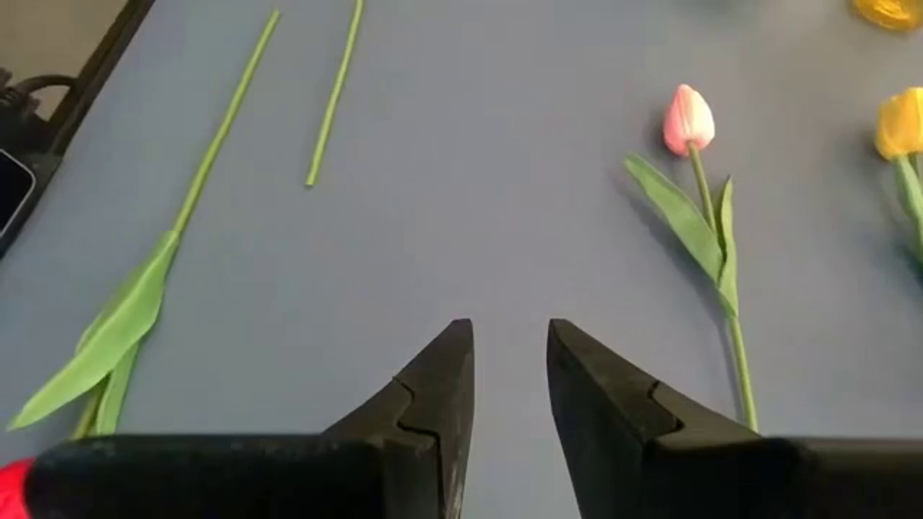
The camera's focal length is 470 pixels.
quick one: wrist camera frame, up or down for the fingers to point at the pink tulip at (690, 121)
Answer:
Move the hand up.
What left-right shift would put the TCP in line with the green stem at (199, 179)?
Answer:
Roughly 16.1 cm left.
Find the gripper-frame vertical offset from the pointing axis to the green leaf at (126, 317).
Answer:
It's 4.1 cm down in the gripper's frame.
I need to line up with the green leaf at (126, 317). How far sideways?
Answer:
I'd say 16.5 cm left.
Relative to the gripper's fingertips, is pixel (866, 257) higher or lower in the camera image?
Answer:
Pixel (866, 257) is higher in the camera image.
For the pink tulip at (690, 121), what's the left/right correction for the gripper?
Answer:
For the pink tulip at (690, 121): 12.7 cm right.
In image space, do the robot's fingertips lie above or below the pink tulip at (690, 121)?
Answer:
The robot's fingertips appear below the pink tulip at (690, 121) in the frame.
